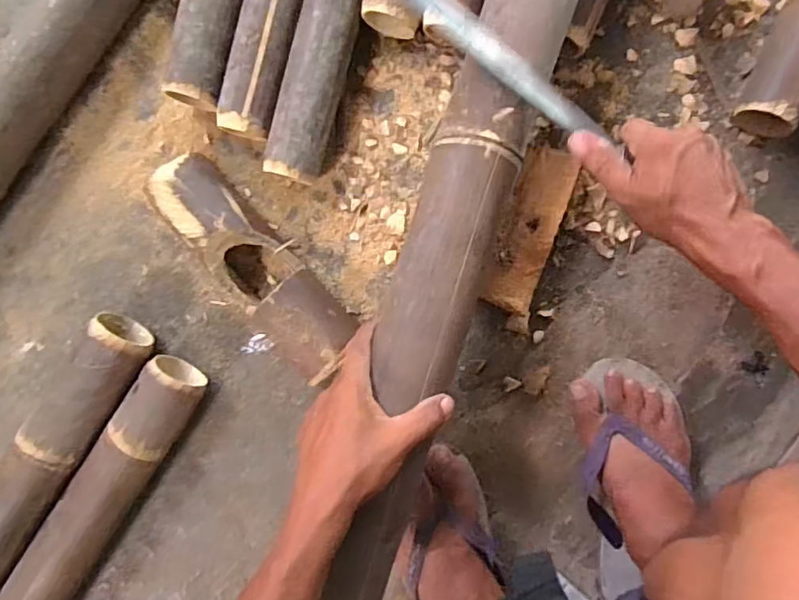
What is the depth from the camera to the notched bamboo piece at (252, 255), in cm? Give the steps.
Edge pixels: (161, 165), (336, 363)
Real size parallel to the image plane ≈ 28.8 cm
Size in pixels = sqrt((336 - 161)^2 + (363 - 165)^2) = 264 px
Focal length ≈ 560 px
Depth = focal length * real size / size in pixels = 560 * 28.8 / 264 = 61.1 cm
